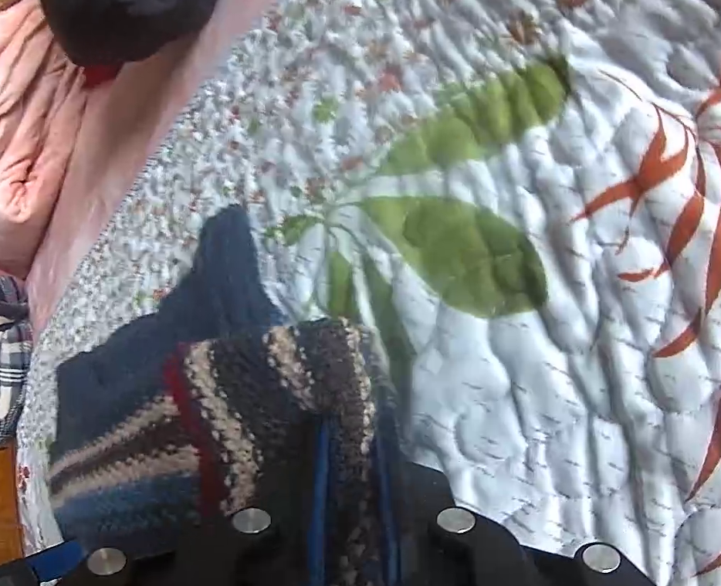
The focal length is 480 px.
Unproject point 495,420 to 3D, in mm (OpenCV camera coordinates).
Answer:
(32, 30, 108)

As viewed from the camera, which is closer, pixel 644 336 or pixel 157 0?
pixel 644 336

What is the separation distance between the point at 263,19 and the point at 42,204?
625 mm

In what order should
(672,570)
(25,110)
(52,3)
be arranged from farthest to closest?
(25,110) > (52,3) > (672,570)

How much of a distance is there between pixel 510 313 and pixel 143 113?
410 millimetres

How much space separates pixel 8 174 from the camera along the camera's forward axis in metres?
0.60

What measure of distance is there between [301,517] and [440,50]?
0.14 meters

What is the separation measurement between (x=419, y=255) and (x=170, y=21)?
0.29 metres

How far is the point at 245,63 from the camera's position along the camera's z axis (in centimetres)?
23.8

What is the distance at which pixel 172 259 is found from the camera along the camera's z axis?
25.6 centimetres

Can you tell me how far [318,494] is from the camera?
84 millimetres

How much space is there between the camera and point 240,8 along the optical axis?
0.898 feet

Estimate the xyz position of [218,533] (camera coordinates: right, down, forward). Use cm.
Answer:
(-2.4, 4.0, 6.9)

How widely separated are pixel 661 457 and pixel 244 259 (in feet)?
0.54

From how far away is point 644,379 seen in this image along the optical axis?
0.09m

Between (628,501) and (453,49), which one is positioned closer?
(628,501)

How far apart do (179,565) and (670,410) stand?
95 mm

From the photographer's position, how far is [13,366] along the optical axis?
645 millimetres

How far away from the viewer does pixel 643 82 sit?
0.305ft

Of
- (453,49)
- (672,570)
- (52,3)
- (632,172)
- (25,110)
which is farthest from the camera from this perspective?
(25,110)

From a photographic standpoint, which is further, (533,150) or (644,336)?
(533,150)

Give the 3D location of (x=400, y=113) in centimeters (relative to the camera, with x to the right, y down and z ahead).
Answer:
(1.3, -5.8, 14.5)

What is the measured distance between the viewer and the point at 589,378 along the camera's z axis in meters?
0.09
